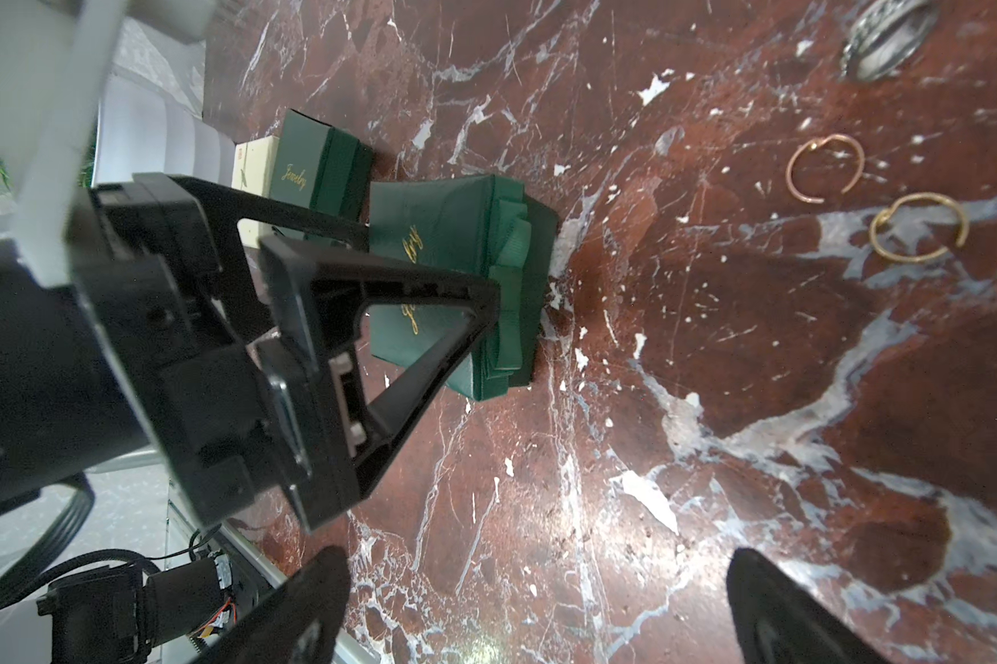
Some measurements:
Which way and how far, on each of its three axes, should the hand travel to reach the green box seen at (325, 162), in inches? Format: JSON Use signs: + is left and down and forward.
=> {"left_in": 5.7, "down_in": -2.9, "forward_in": 8.9}
